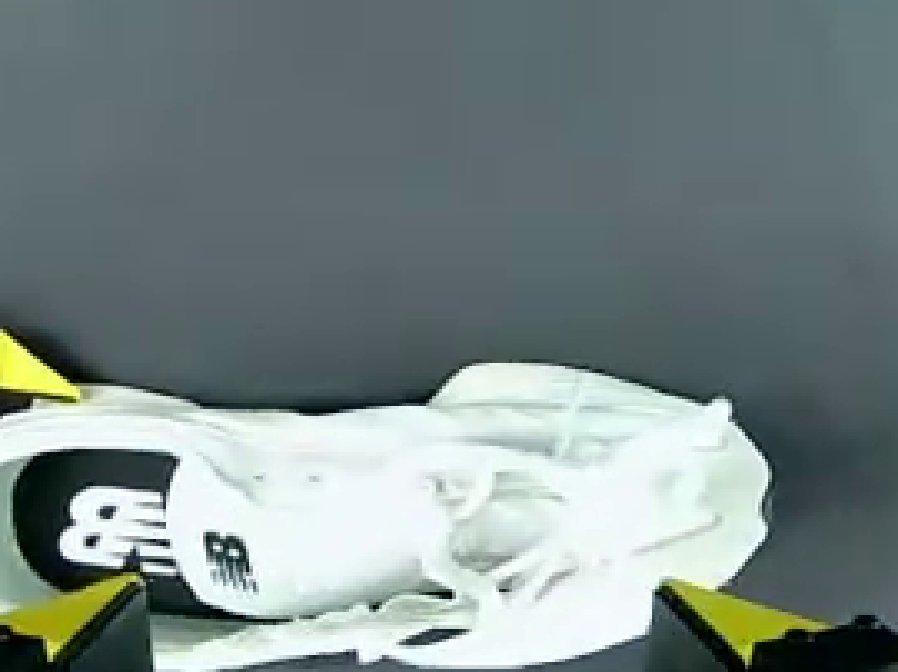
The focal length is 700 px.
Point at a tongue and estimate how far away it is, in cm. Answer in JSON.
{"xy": [334, 547], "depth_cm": 18.9}
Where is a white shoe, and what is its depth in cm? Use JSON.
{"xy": [497, 523], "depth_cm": 19.7}
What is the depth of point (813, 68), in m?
0.27
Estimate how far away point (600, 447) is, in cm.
20.3
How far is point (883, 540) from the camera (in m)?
0.27
